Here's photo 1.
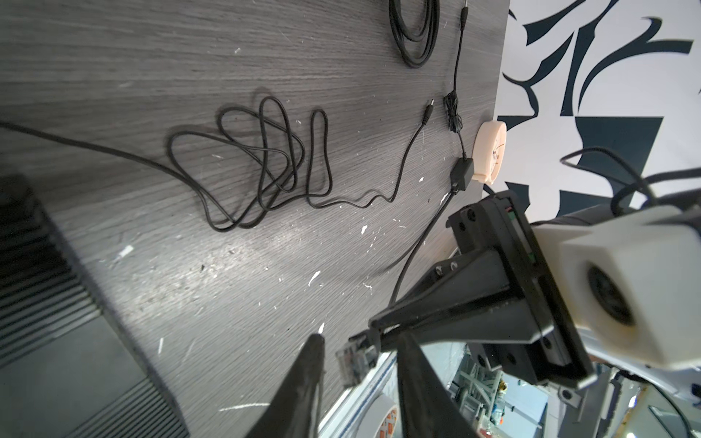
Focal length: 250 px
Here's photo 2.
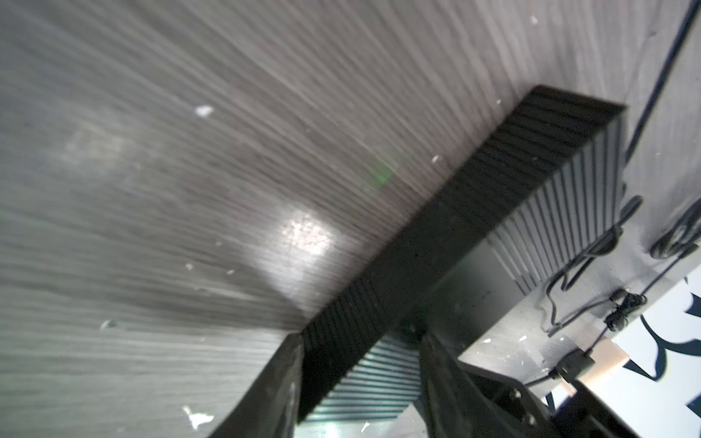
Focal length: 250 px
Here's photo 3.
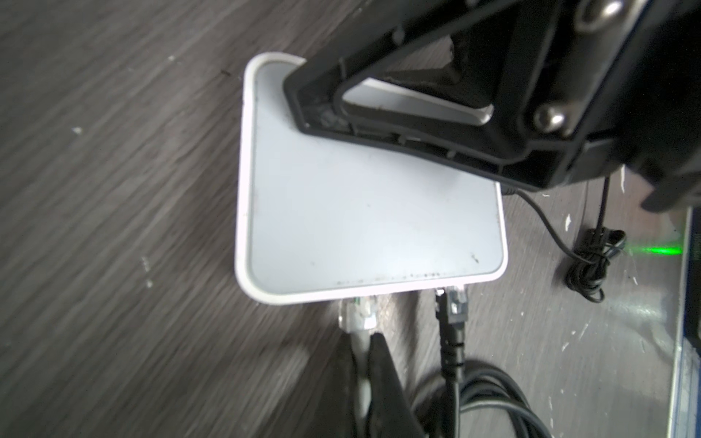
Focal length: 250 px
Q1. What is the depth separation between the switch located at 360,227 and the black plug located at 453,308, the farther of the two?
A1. approx. 2.3 cm

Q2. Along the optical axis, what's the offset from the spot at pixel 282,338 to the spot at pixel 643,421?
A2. approx. 11.5 cm

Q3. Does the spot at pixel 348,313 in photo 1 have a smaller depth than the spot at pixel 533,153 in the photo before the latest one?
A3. nope

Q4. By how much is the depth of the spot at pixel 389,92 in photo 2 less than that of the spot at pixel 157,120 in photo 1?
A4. 5.1 cm

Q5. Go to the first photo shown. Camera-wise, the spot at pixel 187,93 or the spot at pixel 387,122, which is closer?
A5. the spot at pixel 187,93

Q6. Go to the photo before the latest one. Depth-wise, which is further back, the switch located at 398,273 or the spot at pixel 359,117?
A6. the switch located at 398,273

